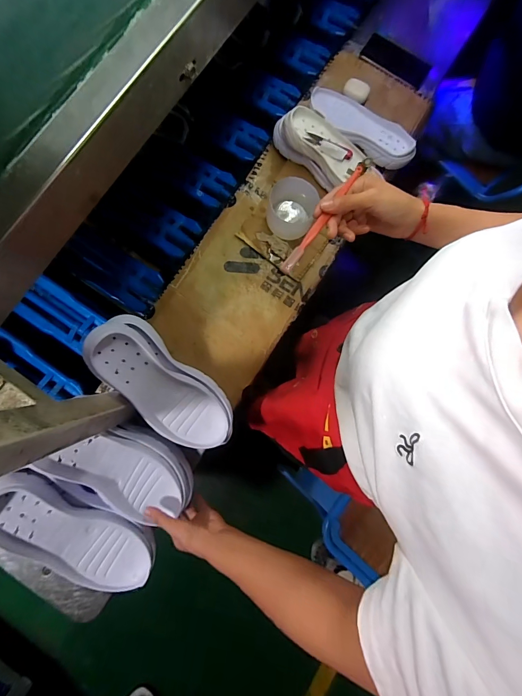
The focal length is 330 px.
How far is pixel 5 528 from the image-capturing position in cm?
49.0

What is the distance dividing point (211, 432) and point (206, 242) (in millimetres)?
369

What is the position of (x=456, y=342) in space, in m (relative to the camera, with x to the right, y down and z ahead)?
(0.131, -0.006, 0.231)

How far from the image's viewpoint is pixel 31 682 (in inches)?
46.81

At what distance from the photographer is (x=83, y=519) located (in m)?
0.53

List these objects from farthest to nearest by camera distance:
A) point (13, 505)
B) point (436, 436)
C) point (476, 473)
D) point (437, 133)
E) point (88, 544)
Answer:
point (437, 133)
point (88, 544)
point (13, 505)
point (436, 436)
point (476, 473)

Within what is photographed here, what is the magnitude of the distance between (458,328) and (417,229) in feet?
0.71

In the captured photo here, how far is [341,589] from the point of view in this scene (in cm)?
40.0

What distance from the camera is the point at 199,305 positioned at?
643 millimetres

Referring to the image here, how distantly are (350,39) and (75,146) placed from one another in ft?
2.68

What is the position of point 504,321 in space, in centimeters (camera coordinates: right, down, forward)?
(14.3, -1.8, 20.2)

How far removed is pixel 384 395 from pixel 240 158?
675 mm

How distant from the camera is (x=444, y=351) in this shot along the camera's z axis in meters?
0.23

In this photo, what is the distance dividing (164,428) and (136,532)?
0.554 ft

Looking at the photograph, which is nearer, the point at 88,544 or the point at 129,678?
the point at 88,544

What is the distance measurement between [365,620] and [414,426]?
0.381 feet

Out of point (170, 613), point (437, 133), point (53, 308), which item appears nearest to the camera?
point (53, 308)

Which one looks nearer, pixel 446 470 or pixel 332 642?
pixel 446 470

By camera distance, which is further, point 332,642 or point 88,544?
point 88,544

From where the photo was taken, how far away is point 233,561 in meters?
0.47

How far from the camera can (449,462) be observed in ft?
0.68

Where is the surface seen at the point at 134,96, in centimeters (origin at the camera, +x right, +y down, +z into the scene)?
(-13.3, -26.4, 31.0)

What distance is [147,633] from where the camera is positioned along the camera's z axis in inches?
59.60
